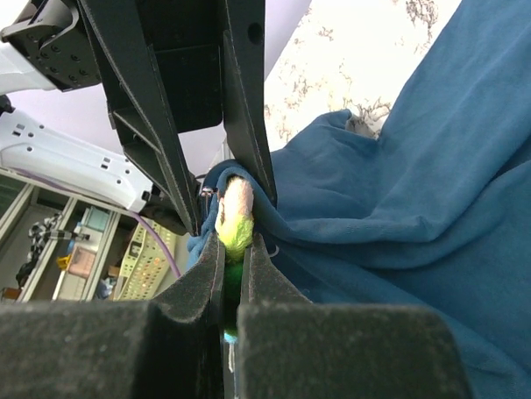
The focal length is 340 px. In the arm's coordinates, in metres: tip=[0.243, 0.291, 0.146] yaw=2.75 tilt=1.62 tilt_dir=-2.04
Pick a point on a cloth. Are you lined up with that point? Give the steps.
Cloth: at (414, 216)
Where the gripper would land if lowered vertically: (241, 241)
Gap right in the image ≈ 0.026 m
Gap up in the image ≈ 0.040 m
Image right, in the arm's axes = (cos(yaw), sin(yaw)) = (cos(2.75), sin(2.75)) = (-0.924, 0.382)
Image up, in the arm's axes = (-sin(yaw), cos(yaw)) = (-0.382, -0.924)
Move = gap right × image right + gap up × image up = 0.026 × (-0.924, 0.382) + 0.040 × (-0.382, -0.924) = (-0.039, -0.027) m
New position = tip + move = (0.243, 0.291) + (-0.039, -0.027) = (0.204, 0.264) m
Distance to move = √((-0.039)² + (-0.027)²) = 0.047 m
Lined up (within 0.02 m)? 0.047 ≥ 0.02, so no
